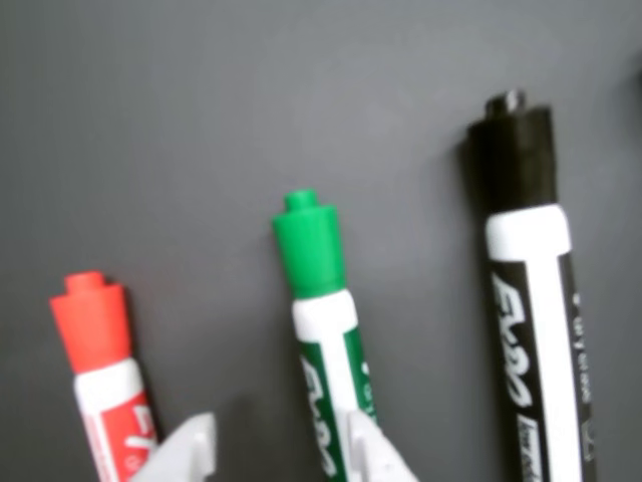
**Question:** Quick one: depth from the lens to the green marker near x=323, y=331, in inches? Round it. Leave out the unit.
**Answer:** 3

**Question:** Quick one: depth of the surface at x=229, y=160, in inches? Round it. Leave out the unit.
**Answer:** 4

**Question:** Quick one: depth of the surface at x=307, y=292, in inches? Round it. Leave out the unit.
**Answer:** 3

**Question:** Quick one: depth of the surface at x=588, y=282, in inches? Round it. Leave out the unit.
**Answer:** 4

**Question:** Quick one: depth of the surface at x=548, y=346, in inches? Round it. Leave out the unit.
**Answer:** 3

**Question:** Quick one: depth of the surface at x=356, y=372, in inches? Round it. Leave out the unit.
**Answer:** 3

